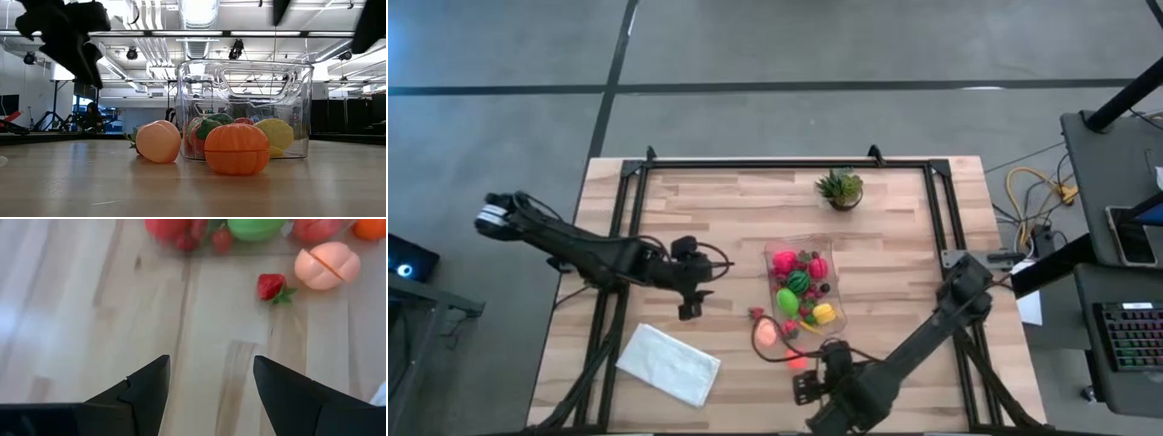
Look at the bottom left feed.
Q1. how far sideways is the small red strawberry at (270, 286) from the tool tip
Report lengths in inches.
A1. Right: 2.8 in

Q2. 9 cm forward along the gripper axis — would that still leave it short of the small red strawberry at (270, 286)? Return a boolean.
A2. True

